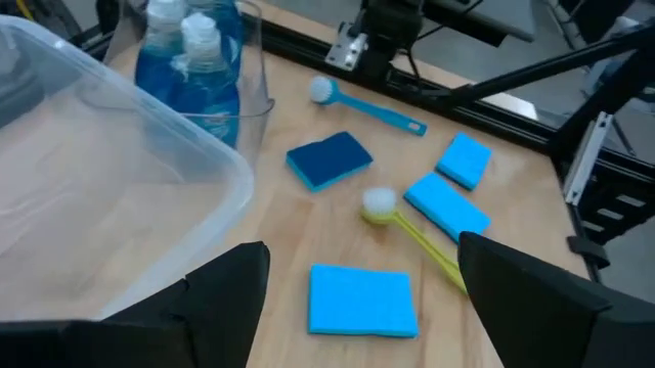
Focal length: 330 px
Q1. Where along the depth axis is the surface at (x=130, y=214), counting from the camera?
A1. That's 32.7 cm.

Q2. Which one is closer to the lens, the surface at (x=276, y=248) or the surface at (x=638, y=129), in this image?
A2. I'd say the surface at (x=276, y=248).

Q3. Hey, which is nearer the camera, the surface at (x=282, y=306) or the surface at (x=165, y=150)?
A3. the surface at (x=165, y=150)

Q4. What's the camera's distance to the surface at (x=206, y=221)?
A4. It's 18.1 cm away.

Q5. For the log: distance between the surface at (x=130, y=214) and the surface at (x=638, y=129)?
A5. 351.0 cm or so.

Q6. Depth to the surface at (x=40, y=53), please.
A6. Roughly 25.2 cm.

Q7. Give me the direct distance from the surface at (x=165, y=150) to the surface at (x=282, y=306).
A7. Somewhere around 17.0 cm.

